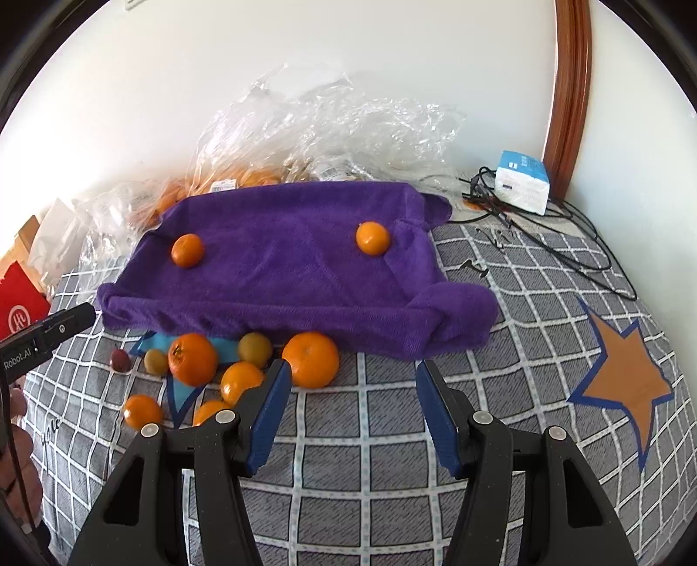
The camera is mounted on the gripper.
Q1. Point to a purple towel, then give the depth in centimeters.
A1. (283, 270), 25.6 cm

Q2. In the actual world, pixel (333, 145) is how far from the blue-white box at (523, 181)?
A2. 29.1 cm

